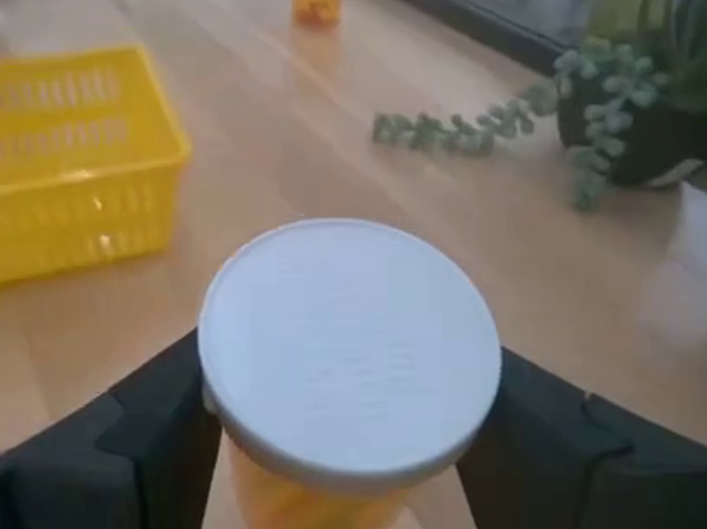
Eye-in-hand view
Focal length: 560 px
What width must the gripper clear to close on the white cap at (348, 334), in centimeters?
4.5 centimeters
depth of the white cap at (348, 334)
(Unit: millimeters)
85 millimeters
